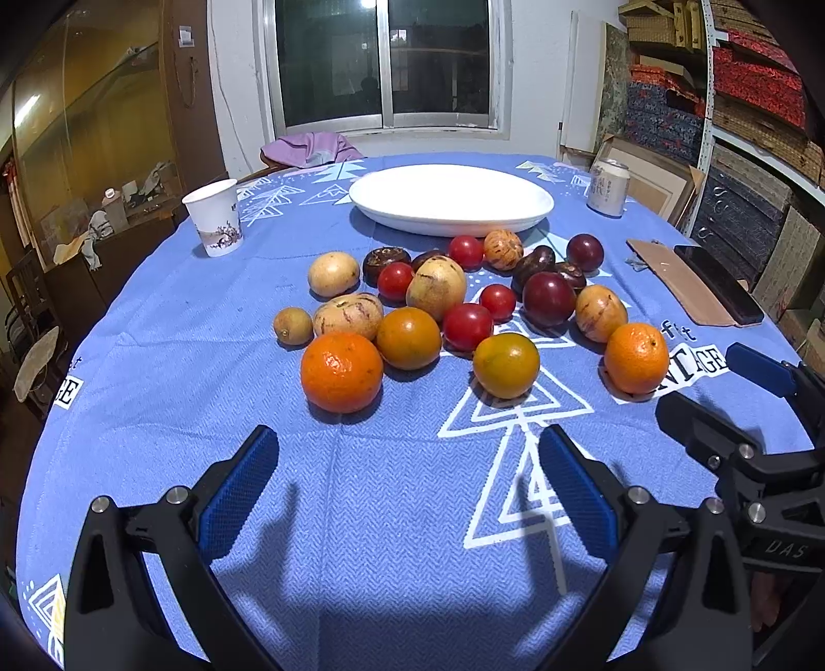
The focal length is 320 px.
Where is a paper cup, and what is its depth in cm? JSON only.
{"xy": [213, 206], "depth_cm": 29.1}
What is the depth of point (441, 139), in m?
1.28
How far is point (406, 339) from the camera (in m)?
0.18
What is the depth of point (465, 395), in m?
0.18
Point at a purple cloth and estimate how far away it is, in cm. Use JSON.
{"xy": [302, 150], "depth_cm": 101.2}
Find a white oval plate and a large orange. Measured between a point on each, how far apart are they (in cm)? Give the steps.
White oval plate: pixel (431, 198), depth ~ 40.7 cm
Large orange: pixel (342, 366), depth ~ 15.5 cm
Offset across the image ~ 21.8 cm
Depth offset = 40.7 - 15.5 = 25.2 cm
Straight-line distance = sqrt(offset across the image**2 + depth offset**2) = sqrt(21.8**2 + 25.2**2) = 33.3 cm
